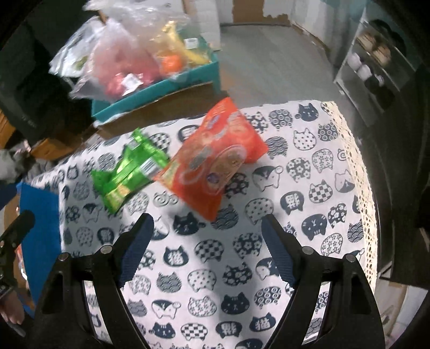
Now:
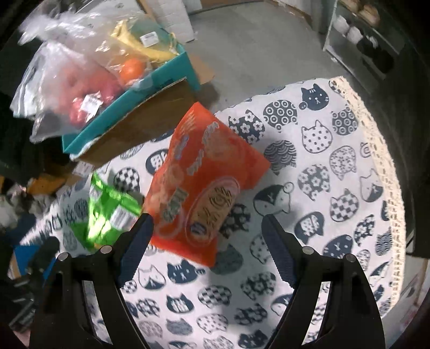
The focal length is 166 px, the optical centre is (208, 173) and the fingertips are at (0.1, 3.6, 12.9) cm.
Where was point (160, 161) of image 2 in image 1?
[190, 132]
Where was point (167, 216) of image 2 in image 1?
[192, 165]
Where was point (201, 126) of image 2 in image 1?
[229, 111]
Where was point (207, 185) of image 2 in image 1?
[226, 148]
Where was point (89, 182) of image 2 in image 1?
[126, 137]
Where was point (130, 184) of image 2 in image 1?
[161, 146]
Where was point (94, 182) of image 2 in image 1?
[134, 136]
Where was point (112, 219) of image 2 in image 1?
[142, 166]
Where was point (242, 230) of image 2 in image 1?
[241, 193]
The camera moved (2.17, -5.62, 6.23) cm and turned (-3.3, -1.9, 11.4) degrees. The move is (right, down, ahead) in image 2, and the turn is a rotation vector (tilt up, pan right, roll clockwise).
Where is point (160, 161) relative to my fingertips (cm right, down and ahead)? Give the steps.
In image 1: (190, 132)
Lens distortion: small
Corrected for the turn = (190, 132) rotated by (3.3, 1.9, -11.4) degrees = (187, 126)
Parallax in y = 126 - 161 = -35 px
Pixels from centre = 126 - 173 = -47 px
Depth = (focal length * move down - pixels from centre * move ahead) / parallax = (166 * (-5.62) - (-47) * 6.23) / (-35) = (-932.92 - (-292.81)) / (-35) = -640.11 / (-35) = 18.3 cm
Right of the camera ~ -5.5 cm
Down from the camera ~ -1.4 cm
From the fingertips = (right, down, depth) - fingertips = (-5.5, -1.4, 18.3) - (0.1, 3.6, 12.9) = (-5.6, -5.0, 5.4) cm
Is that point where the fingertips would close? no
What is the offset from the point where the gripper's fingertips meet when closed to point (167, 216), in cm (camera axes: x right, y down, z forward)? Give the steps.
In image 1: (192, 165)
Lens distortion: small
Corrected for the turn = (192, 165) rotated by (3.3, 1.9, -11.4) degrees = (195, 158)
Parallax in y = 158 - 216 = -58 px
Pixels from centre = 158 - 173 = -15 px
Depth = (focal length * move down - pixels from centre * move ahead) / parallax = (166 * (-5.62) - (-15) * 6.23) / (-58) = (-932.92 - (-93.45)) / (-58) = -839.47 / (-58) = 14.5 cm
Right of the camera ~ -3.7 cm
Down from the camera ~ 3.9 cm
From the fingertips = (right, down, depth) - fingertips = (-3.7, 3.9, 14.5) - (0.1, 3.6, 12.9) = (-3.8, 0.3, 1.6) cm
Is that point where the fingertips would close? maybe
